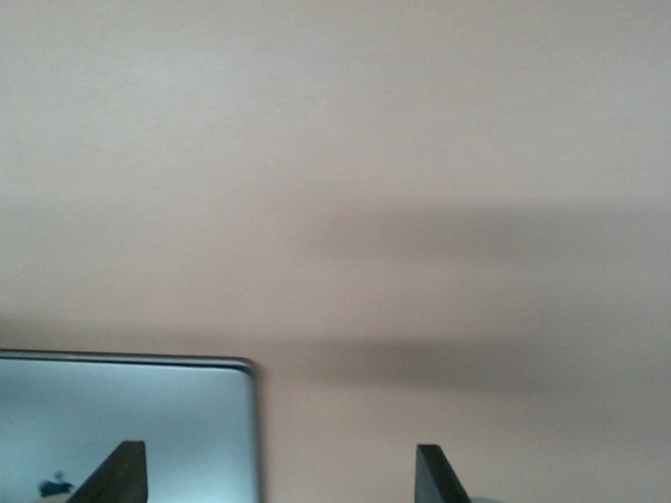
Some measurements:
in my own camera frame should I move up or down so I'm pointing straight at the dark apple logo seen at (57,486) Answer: down
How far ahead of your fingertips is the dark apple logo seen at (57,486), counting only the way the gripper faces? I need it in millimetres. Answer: 166 millimeters
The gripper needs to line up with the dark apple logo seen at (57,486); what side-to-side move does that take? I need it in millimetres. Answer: 181 millimeters left
